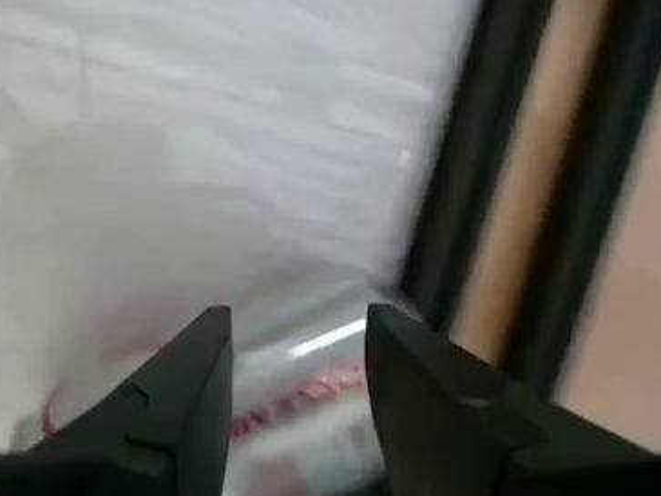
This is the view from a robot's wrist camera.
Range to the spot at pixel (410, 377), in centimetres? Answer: About 8.5cm from the camera.
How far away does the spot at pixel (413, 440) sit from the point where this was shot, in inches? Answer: 3.3in, roughly.
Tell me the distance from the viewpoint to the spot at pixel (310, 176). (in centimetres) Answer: Somewhere near 22.6cm.
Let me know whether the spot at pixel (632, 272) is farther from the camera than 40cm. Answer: no
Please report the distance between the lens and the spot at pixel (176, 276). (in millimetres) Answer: I'd estimate 214mm.
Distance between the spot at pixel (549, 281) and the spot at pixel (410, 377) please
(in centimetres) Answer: Estimated: 18.8cm.
